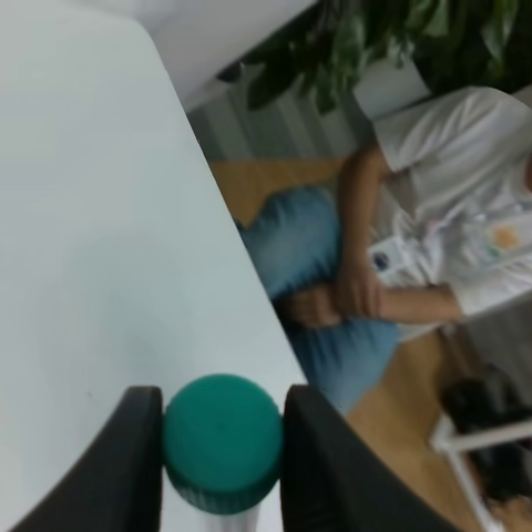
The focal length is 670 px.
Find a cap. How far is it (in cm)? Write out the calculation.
Position in the image: (223, 442)
Edges: (164, 453), (282, 453)
Size in the image = 282 - 164 = 118 px
Real size ≈ 1.9 cm
Depth = focal length * real size / size in the image = 670 * 1.9 / 118 = 10.8 cm
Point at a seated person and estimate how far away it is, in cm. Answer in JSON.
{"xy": [431, 222], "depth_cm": 122.0}
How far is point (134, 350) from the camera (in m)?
0.497
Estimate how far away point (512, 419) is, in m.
2.437
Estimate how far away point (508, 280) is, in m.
1.164
